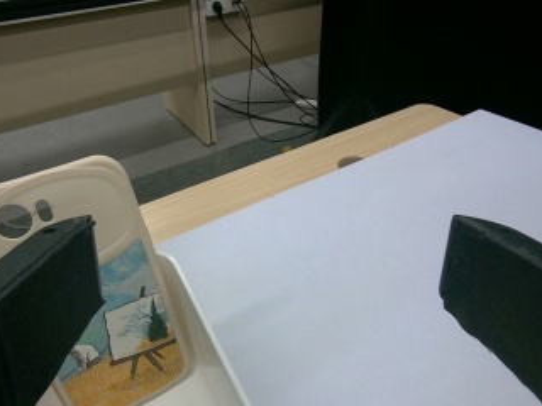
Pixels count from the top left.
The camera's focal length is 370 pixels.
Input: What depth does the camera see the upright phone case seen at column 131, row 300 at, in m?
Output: 0.220 m or so.
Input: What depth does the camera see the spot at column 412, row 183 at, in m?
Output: 0.457 m or so.
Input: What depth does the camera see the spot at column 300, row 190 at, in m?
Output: 0.447 m or so.
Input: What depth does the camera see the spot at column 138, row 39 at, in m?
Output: 1.427 m or so.
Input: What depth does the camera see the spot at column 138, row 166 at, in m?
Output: 1.729 m or so.
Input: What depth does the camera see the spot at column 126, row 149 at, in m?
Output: 1.867 m or so.
